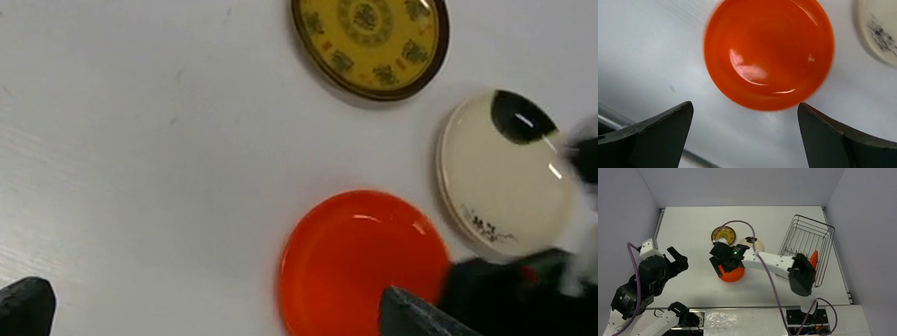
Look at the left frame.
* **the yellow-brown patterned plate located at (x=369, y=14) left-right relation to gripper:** Right.
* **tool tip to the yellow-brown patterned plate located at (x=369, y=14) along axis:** 0.39 meters.
